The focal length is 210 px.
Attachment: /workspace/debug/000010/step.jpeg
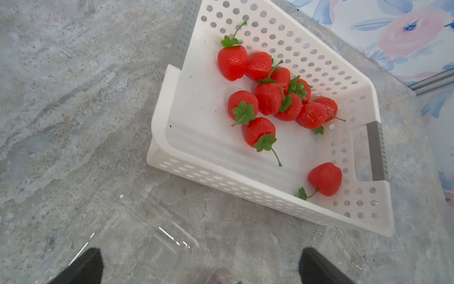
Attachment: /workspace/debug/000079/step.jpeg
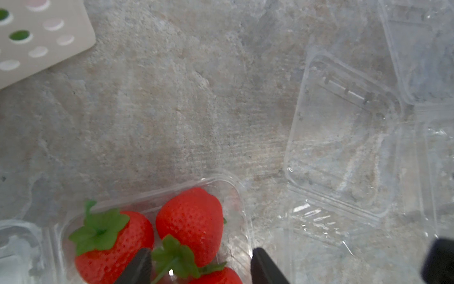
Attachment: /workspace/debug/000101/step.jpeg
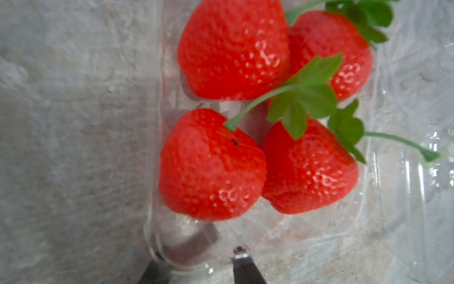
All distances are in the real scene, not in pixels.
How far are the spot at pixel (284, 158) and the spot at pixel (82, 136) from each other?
84 millimeters
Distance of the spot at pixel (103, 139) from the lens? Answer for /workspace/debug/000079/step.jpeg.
129 millimeters
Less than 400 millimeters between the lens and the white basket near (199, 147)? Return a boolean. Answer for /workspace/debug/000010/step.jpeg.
true
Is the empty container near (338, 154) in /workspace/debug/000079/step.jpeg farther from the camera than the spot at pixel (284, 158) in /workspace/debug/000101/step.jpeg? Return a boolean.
true
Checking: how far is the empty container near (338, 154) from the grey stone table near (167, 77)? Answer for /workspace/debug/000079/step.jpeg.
157 millimeters
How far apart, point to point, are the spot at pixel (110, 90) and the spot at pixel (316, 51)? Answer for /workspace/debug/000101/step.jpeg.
81 millimeters
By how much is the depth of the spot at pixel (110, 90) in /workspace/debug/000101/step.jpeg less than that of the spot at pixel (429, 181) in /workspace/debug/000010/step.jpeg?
499 millimeters
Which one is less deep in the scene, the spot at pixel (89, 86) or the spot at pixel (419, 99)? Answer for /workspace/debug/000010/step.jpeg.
the spot at pixel (89, 86)
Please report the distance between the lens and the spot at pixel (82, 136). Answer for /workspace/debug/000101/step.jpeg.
74 millimeters
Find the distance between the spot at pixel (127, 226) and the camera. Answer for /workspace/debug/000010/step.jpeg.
183 millimeters
